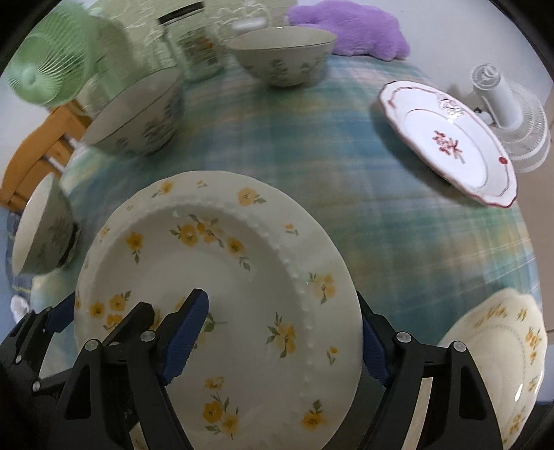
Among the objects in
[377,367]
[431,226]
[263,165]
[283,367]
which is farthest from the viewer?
[263,165]

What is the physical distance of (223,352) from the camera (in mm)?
114

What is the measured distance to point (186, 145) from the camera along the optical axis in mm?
192

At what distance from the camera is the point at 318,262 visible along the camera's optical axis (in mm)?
98

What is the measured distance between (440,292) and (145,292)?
0.21 m

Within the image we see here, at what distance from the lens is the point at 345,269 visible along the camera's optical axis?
9.5 centimetres

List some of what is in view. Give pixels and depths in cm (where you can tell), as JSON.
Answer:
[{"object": "tablecloth", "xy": [381, 215], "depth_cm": 14.0}, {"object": "red-trimmed plate", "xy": [450, 142]}]

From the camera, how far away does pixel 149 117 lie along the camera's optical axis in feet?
0.44

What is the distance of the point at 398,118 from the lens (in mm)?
140

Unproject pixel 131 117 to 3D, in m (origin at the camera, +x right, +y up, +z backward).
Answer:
(-0.171, 0.142, -0.181)

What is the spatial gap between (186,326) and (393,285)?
0.12 m

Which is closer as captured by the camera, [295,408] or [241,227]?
[295,408]

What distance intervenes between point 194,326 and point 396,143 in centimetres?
21.4

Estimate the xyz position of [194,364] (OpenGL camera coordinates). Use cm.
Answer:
(-5.2, -8.1, -11.2)

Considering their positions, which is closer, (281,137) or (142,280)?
(142,280)

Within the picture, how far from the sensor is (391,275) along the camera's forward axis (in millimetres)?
124

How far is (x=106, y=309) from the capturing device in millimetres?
118

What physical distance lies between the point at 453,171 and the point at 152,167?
299mm
